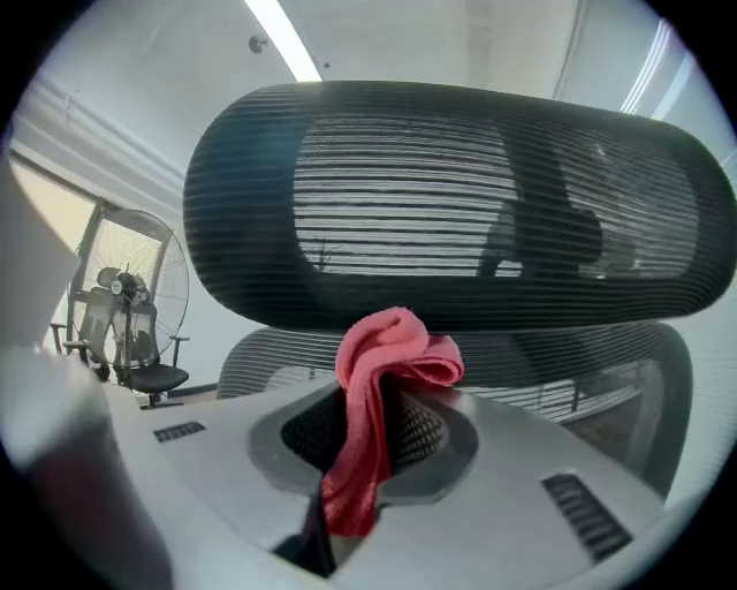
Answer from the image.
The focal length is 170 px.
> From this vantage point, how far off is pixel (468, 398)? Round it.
Estimated at 7 cm.
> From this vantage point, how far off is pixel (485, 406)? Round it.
Estimated at 6 cm.
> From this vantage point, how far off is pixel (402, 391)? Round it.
Estimated at 8 cm.
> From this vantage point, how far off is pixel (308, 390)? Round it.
Estimated at 8 cm.
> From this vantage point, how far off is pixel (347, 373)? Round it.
Estimated at 9 cm.
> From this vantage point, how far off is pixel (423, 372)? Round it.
Estimated at 10 cm.
